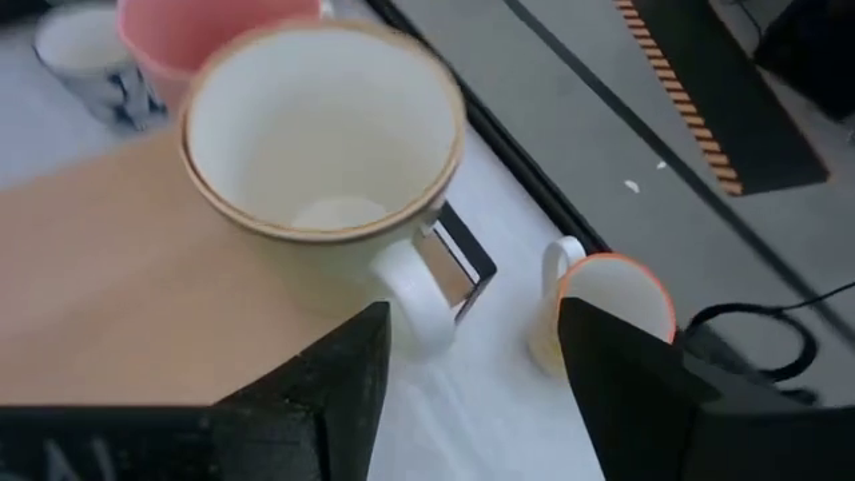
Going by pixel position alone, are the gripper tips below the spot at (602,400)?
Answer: No.
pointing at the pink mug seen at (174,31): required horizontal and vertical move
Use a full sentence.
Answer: The horizontal and vertical correction to target the pink mug seen at (174,31) is 13.2 cm to the left and 7.8 cm up.
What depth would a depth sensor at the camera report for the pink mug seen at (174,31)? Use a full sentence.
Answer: The camera is separated from the pink mug seen at (174,31) by 20.2 cm.
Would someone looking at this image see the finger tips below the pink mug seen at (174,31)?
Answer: Yes.
